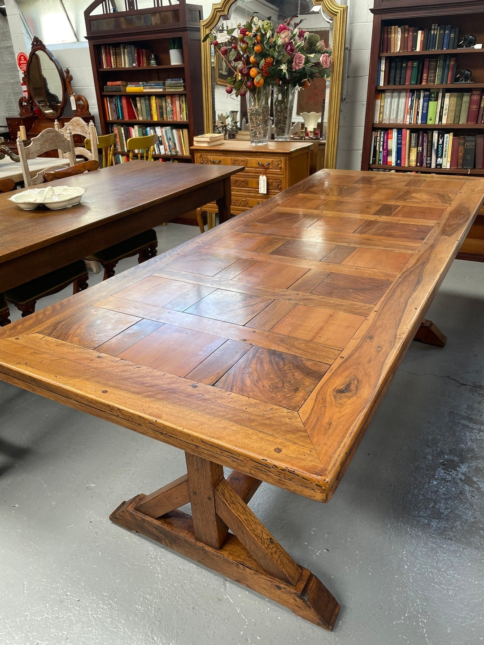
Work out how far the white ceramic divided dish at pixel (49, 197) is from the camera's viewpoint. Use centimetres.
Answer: ~286.6 centimetres.
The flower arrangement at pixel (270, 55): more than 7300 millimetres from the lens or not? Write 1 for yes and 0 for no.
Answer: 0
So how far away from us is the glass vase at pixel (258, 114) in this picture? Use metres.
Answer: ~4.245 metres.
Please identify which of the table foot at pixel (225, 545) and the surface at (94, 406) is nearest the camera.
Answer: The surface at (94, 406).
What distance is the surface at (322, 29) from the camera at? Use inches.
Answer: ~167.9 inches.
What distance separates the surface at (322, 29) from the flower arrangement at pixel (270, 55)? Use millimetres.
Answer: ~533 millimetres.
